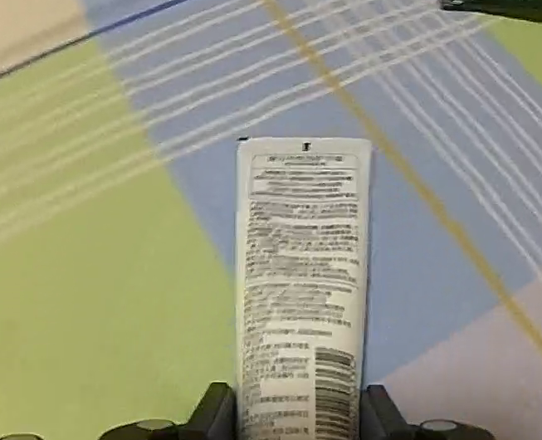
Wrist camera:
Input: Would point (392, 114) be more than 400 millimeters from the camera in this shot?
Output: no
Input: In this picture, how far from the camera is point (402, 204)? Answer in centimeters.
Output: 18.6 centimeters
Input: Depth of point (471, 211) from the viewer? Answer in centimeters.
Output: 18.6 centimeters
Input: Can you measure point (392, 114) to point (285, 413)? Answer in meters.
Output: 0.111 meters
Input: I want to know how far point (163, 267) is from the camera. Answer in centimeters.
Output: 17.5 centimeters
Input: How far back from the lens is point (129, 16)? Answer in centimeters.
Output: 22.5 centimeters
